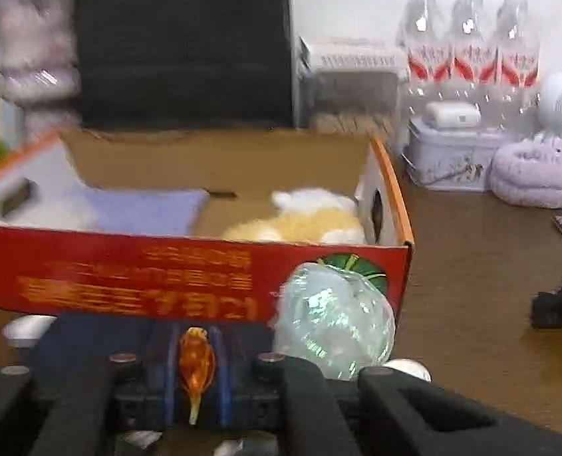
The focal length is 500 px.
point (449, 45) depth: 55.0 centimetres.
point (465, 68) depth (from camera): 54.7 centimetres.
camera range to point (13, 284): 30.0 centimetres.
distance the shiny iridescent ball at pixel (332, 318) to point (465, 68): 44.4 centimetres.
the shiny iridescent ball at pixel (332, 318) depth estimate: 22.5 centimetres.
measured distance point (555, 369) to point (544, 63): 46.4 centimetres.
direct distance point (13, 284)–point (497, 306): 33.7 centimetres.
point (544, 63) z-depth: 56.8 centimetres.
